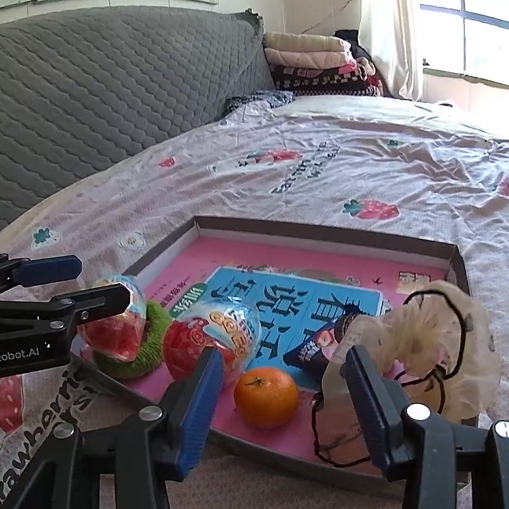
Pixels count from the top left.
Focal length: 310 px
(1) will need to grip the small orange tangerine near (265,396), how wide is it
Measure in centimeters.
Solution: 3.9
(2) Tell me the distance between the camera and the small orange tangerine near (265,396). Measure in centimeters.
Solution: 16.2
